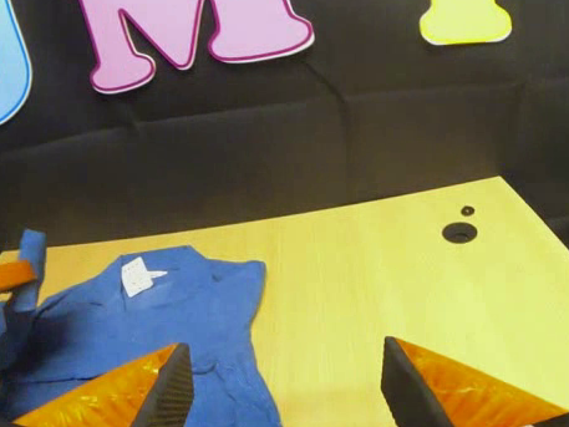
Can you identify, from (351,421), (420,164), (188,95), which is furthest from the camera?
(420,164)

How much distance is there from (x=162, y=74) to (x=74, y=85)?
0.160 metres

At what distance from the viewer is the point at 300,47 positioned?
519 mm

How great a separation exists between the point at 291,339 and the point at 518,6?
644 millimetres

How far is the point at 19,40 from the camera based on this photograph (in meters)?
0.489

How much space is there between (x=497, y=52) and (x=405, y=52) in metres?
0.160

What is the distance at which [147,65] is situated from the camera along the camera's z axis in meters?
0.536

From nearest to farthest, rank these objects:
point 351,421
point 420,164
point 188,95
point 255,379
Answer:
point 351,421 → point 255,379 → point 188,95 → point 420,164

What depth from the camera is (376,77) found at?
558 millimetres

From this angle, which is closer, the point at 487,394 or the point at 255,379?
the point at 487,394

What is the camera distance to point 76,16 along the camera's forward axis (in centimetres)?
47.8

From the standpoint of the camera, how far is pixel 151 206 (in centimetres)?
73.1

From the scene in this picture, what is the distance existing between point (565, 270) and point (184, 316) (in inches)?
21.26

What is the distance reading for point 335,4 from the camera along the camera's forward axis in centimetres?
47.8

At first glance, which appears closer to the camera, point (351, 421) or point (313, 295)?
point (351, 421)

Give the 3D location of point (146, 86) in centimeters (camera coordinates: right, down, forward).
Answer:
(-21.5, -22.1, 56.3)

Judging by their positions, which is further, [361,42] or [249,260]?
[249,260]

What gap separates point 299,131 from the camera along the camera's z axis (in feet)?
2.052

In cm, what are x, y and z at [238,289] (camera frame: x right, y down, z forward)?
(-6.5, 12.5, 56.1)

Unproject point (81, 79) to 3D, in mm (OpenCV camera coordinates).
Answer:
(-329, -241, 550)

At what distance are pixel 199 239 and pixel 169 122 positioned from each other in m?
0.257

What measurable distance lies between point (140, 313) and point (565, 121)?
834 mm

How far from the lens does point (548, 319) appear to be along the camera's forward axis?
1.285 ft
